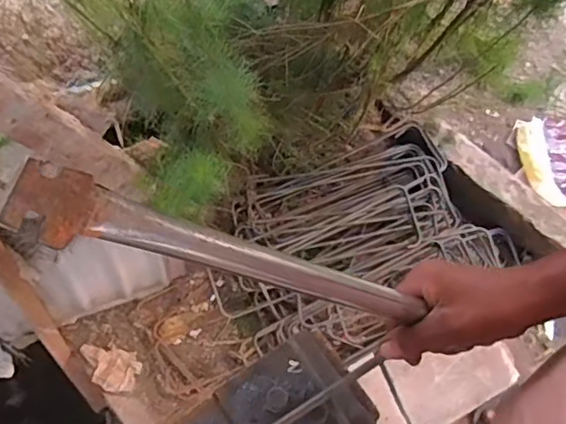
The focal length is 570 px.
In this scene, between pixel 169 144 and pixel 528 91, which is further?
pixel 528 91

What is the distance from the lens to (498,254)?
54.74 inches

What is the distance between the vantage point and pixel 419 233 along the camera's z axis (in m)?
1.349

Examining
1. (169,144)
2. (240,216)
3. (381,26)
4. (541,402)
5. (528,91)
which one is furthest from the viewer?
(528,91)

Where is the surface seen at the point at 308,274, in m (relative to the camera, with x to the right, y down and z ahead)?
(0.017, 0.040, 0.361)

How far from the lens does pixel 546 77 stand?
5.289 ft

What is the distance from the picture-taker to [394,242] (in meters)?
1.353

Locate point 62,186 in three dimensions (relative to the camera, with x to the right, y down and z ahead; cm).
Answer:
(-10.5, -1.2, 27.5)

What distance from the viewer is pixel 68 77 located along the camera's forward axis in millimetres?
1097

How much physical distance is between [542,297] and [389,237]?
957 mm

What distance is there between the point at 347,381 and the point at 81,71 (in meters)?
0.897

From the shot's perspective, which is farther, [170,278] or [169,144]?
[170,278]

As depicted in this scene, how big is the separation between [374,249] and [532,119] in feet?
2.006

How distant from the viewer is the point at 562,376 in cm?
38.2

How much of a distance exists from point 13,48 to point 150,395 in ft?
2.501

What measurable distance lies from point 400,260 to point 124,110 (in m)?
0.707

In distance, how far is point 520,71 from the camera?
161.7cm

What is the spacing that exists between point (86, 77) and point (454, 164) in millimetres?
882

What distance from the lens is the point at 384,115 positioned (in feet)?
4.685

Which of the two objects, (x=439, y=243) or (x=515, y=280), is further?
(x=439, y=243)

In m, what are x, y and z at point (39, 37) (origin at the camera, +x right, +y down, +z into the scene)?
(-0.448, -0.323, 1.052)

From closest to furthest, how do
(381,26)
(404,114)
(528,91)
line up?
(381,26) < (404,114) < (528,91)

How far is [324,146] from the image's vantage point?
1368 millimetres
